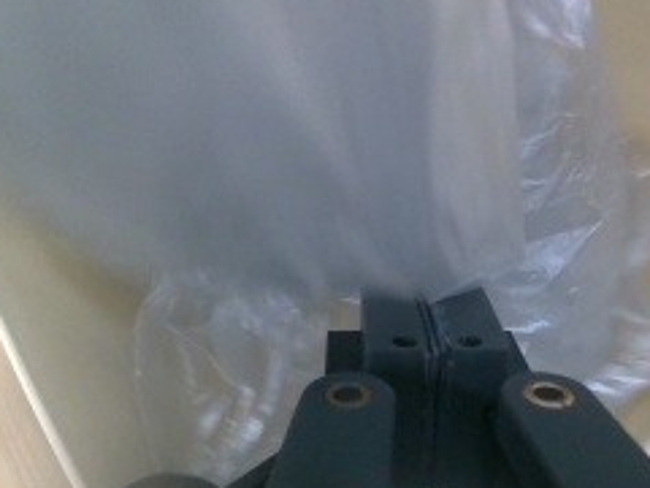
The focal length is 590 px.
The extra depth of pixel (31, 416) over pixel (483, 359) is 20.1 centimeters.
Of pixel (380, 302) and pixel (25, 429), the camera is closer to pixel (380, 302).
Along the camera's viewing axis, pixel (356, 353) is 9.1 centimeters out.
